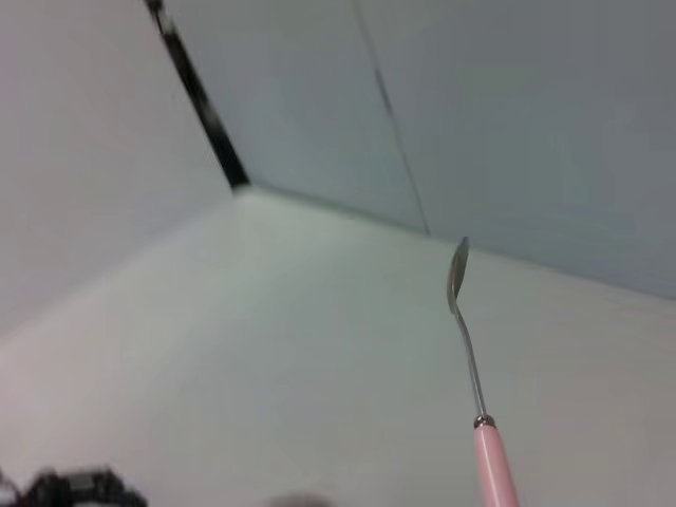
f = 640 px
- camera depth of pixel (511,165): 567 mm.
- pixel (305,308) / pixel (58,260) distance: 395 mm.
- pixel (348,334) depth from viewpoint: 609 mm.
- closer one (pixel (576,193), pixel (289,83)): Pixel (576,193).
